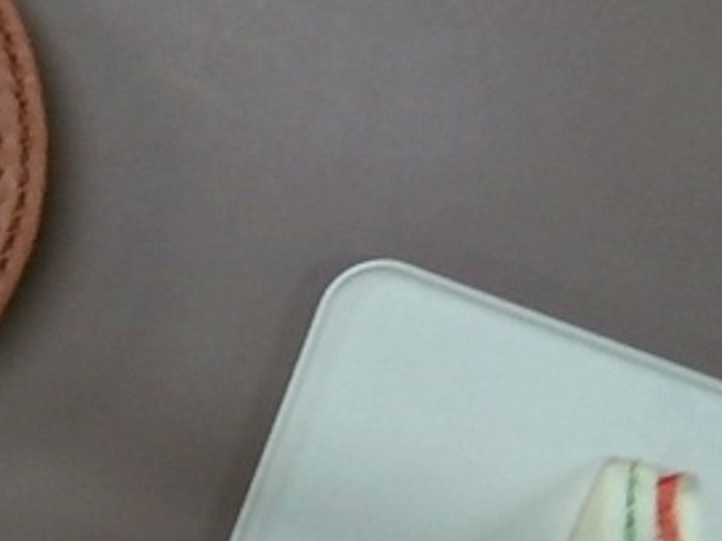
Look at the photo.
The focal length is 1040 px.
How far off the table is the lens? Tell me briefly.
The camera is 55.3 cm above the table.

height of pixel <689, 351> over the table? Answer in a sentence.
Relative to the table, the height of pixel <689, 351> is 0.0 cm.

